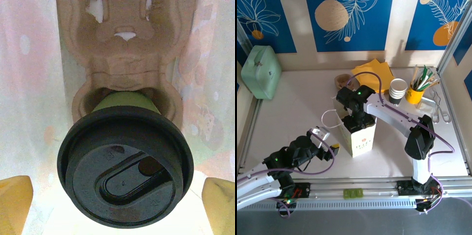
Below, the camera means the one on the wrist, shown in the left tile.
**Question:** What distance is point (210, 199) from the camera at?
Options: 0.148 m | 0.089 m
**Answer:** 0.089 m

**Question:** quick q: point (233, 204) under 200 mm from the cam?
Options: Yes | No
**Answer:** Yes

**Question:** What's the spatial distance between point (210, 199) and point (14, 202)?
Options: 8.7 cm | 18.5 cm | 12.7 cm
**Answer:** 8.7 cm

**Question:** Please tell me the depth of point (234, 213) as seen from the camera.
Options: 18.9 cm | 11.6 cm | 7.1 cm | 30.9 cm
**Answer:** 7.1 cm

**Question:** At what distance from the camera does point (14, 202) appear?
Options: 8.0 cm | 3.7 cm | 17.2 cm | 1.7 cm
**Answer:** 8.0 cm

